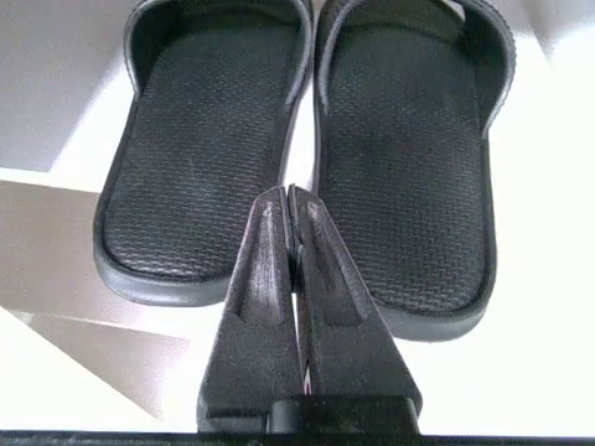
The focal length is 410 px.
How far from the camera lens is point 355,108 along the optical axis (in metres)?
0.202

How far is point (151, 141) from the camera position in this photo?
18.6 centimetres

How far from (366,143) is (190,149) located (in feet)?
0.271

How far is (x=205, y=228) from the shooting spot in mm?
170

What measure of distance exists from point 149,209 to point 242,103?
72 mm

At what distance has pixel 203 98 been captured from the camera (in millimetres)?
200

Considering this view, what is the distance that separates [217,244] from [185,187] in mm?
31

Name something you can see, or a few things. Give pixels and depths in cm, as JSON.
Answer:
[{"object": "black slippers", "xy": [193, 161], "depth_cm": 18.3}]

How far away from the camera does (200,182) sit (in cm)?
17.9

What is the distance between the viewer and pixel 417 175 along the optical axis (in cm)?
19.1

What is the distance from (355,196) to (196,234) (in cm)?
7.1

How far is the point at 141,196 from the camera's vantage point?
0.175 m

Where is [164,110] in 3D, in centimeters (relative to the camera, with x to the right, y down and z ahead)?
(-6.6, -5.6, 19.5)

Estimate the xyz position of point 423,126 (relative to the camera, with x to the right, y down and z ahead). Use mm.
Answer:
(60, -47, 204)

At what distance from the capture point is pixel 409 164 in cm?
19.3
